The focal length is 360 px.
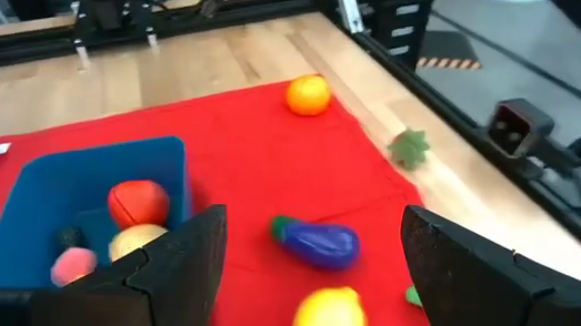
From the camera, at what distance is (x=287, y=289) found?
10.52 inches

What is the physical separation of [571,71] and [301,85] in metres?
2.368

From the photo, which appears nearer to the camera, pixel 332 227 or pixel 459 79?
pixel 332 227

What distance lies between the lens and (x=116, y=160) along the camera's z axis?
302 mm

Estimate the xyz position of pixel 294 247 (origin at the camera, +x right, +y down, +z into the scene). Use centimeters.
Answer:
(0.3, 6.5, 27.6)

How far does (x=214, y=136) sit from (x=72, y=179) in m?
0.147

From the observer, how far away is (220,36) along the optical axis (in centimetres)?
59.3

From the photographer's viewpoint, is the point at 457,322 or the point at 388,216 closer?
the point at 457,322

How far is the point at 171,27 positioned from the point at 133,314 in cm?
61.5

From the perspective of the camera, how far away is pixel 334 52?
0.545m

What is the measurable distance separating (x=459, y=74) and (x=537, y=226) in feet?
6.554

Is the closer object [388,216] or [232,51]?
[388,216]

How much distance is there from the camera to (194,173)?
35.8cm

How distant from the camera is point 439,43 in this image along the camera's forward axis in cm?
237.1

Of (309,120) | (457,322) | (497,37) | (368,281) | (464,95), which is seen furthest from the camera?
(497,37)

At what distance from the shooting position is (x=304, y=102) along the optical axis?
41.0 centimetres

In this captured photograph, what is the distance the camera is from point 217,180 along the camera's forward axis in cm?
35.1

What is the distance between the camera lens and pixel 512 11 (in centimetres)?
275.7

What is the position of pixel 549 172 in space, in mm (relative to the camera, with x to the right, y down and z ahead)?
(249, 9, 347)

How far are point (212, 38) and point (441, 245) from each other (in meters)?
0.578

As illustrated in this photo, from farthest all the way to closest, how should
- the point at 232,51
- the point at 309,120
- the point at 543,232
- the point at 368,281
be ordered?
the point at 232,51 → the point at 309,120 → the point at 543,232 → the point at 368,281

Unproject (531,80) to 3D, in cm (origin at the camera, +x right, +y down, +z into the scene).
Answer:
(135.4, -46.5, 202.2)

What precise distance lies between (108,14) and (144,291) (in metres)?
0.600
